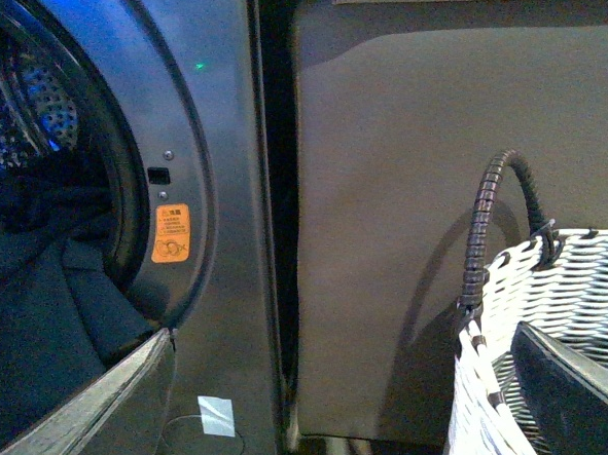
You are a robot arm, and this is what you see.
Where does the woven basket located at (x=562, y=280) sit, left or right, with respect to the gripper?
Right
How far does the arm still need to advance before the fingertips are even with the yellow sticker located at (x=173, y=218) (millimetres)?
Approximately 259mm
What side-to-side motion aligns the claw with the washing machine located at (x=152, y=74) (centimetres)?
12.1cm to the left
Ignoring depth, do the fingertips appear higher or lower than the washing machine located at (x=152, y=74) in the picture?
Lower
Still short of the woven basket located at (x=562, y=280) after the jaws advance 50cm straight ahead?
No
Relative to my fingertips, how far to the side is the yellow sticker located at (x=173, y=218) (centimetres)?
12.5cm to the left
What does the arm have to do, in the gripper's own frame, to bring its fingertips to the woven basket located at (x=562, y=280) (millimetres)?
220mm to the right; 136mm down; 217mm forward
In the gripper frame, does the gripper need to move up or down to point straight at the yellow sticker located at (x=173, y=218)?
Down
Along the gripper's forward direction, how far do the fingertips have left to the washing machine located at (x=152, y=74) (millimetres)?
Approximately 256mm
